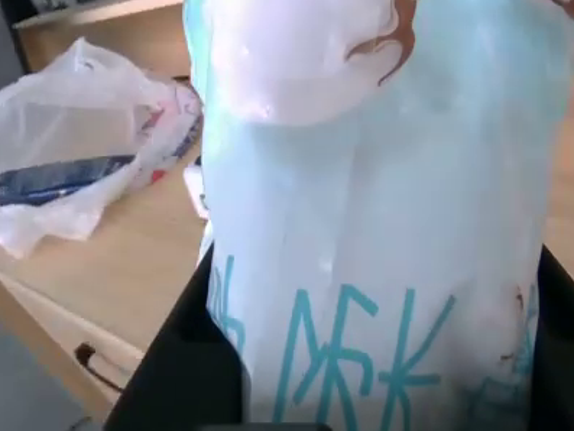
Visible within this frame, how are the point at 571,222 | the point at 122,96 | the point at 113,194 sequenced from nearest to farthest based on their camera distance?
the point at 571,222 → the point at 113,194 → the point at 122,96

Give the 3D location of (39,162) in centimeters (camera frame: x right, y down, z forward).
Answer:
(-34.4, -7.4, 70.7)

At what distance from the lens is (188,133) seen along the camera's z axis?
68.5 centimetres

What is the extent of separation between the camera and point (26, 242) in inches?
22.09

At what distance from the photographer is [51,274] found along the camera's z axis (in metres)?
0.524

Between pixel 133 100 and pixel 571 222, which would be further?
pixel 133 100

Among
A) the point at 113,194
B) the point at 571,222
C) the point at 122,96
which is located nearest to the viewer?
the point at 571,222

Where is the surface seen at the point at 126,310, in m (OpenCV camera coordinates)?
(-0.137, 0.083, 0.427)

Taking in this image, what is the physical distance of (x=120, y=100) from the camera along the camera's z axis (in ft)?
2.491

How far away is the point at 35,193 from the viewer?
2.094 ft

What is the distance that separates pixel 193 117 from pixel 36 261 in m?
0.278

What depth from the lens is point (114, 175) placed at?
0.599m

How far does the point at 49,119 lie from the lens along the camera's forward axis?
711mm

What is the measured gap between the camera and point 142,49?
103.8cm

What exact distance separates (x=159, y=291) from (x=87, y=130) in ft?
1.372

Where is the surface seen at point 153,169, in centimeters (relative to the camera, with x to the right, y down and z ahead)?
(-16.8, -5.8, 63.3)

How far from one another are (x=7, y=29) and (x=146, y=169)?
16.51 inches

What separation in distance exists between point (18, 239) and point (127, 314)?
21.5 cm

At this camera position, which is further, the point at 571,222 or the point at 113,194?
the point at 113,194

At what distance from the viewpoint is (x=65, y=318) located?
0.457m

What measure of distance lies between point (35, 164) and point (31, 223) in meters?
0.179

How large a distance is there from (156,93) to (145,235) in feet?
0.986

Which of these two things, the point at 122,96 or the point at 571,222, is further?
the point at 122,96
